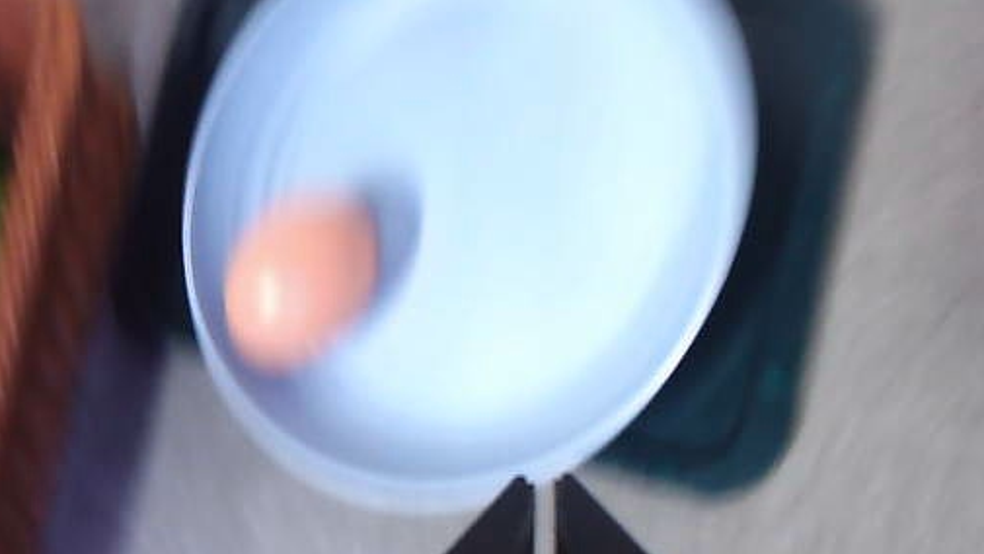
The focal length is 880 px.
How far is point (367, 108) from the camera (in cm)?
31.1
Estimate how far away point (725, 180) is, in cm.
23.1
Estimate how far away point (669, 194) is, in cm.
25.9
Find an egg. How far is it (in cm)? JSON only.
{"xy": [301, 277], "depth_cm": 27.6}
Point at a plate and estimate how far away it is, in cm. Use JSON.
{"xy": [505, 59], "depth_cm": 29.1}
